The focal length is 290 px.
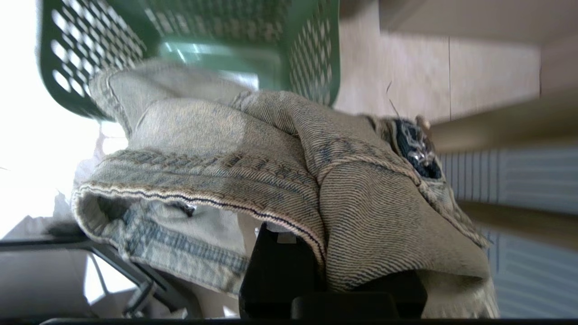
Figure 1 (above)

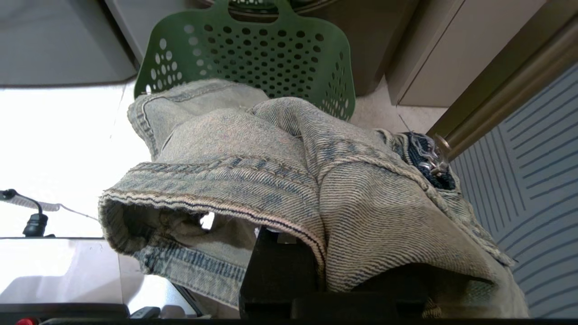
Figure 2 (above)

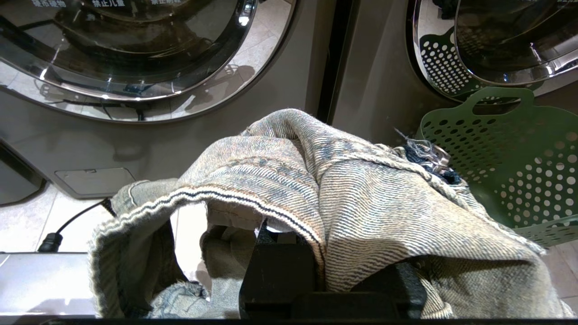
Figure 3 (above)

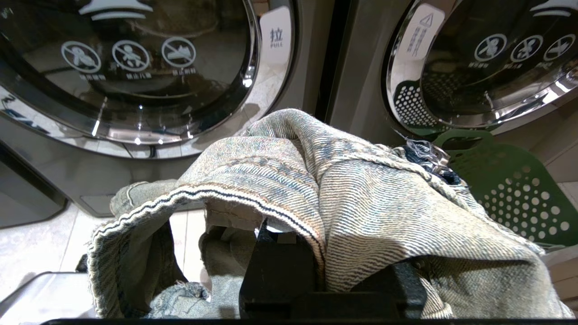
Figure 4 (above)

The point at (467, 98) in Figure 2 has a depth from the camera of 389mm.
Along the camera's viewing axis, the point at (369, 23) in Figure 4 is 484mm out.
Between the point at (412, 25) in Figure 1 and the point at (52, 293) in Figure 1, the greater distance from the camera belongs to the point at (412, 25) in Figure 1.
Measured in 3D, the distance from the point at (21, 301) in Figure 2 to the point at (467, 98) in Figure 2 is 673mm.
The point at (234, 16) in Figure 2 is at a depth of 581mm.
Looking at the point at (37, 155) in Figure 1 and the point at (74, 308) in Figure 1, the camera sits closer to the point at (74, 308) in Figure 1.
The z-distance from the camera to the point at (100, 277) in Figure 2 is 426mm.
